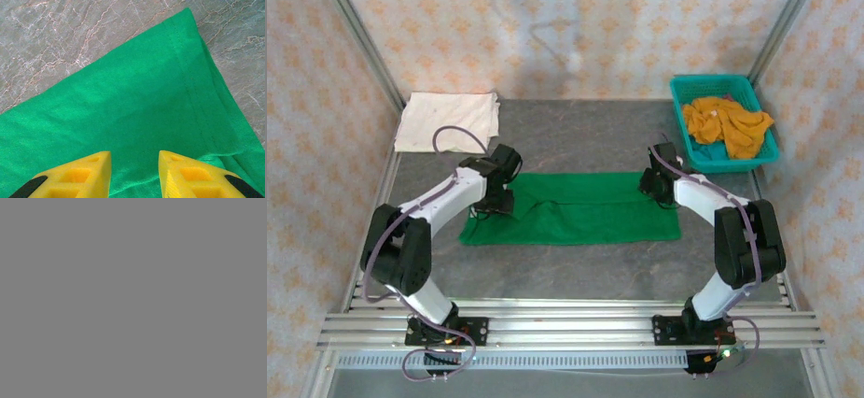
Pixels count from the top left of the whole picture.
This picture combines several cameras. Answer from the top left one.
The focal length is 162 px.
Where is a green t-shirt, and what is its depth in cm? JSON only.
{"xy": [136, 103], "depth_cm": 13.7}
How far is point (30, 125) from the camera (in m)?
0.161
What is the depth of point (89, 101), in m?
0.146
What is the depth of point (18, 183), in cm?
16.1
